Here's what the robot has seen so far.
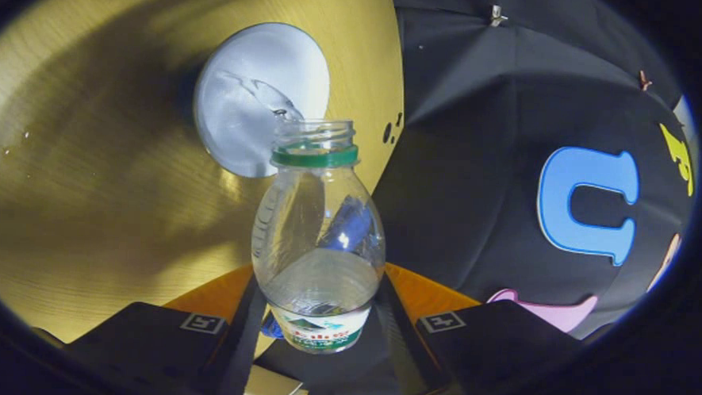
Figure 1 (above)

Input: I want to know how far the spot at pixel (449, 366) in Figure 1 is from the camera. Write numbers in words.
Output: five centimetres
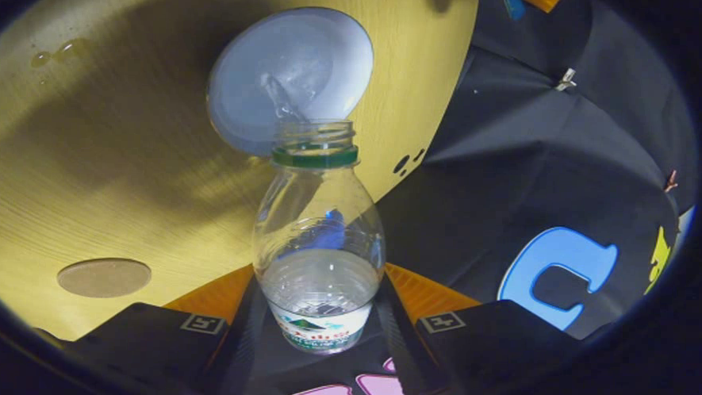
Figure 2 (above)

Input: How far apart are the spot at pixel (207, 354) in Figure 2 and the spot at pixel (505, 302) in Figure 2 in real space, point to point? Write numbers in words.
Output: eleven centimetres
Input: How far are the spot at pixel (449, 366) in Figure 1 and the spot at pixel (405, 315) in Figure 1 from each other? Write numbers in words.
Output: four centimetres
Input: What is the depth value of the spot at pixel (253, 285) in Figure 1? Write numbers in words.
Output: eleven centimetres
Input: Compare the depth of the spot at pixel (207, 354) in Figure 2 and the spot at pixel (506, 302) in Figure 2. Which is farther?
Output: the spot at pixel (506, 302) in Figure 2
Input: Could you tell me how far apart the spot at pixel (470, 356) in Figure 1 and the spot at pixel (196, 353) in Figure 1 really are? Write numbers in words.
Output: eight centimetres
